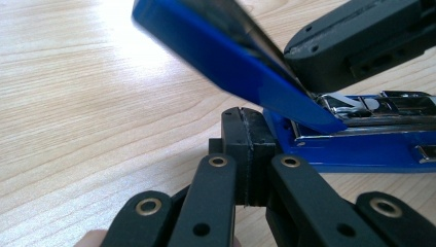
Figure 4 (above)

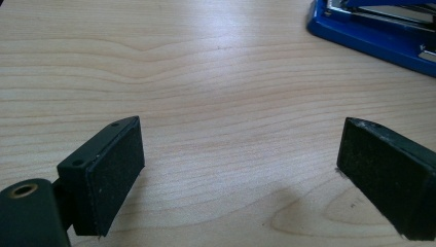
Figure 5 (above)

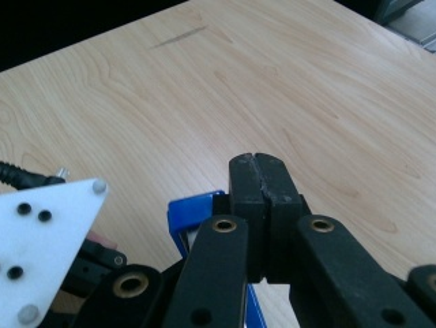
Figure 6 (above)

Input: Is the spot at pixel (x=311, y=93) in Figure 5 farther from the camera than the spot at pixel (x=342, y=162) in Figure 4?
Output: Yep
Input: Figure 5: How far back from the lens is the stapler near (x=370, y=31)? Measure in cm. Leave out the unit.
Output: 18.4
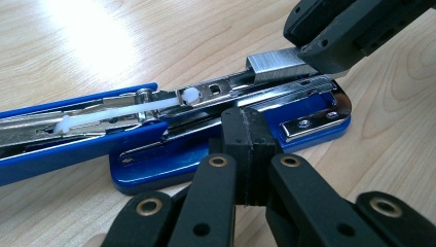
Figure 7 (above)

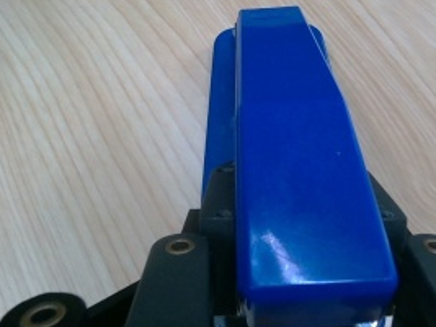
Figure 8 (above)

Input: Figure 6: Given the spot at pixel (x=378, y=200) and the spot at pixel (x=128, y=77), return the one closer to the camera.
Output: spot at pixel (x=378, y=200)
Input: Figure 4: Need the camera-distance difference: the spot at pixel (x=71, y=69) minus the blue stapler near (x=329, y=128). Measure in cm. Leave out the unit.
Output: 3.4
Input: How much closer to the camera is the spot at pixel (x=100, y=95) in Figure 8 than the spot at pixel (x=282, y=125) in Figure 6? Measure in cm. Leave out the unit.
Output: 15.1
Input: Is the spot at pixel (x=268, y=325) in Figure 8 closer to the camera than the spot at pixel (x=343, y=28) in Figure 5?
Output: Yep
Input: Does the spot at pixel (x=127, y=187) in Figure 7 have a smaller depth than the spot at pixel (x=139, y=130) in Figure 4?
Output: Yep
